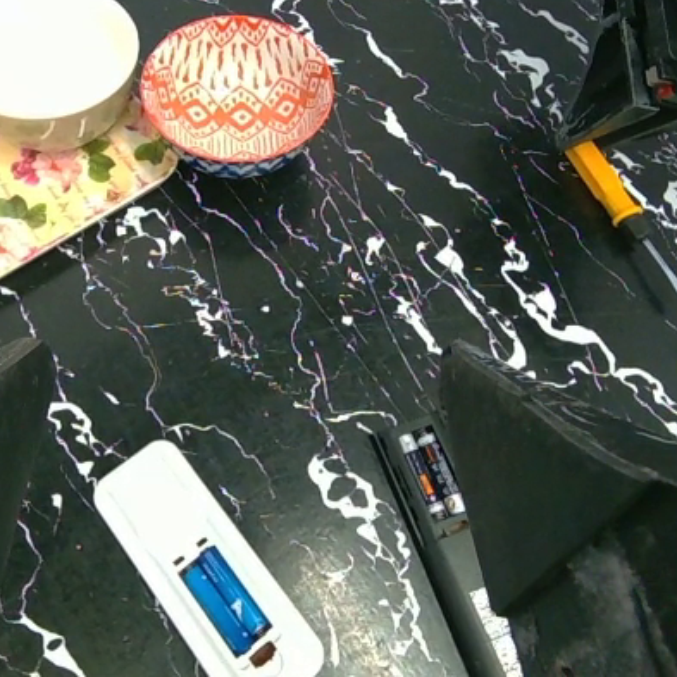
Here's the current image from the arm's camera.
in the image, relative to the blue battery at [223, 602], is the black remote at [441, 531] left or right?
A. right
B. left
A
For the white remote at [198, 548] to come in line with the fixed gripper, does it have to move right?
A. No
B. Yes
B
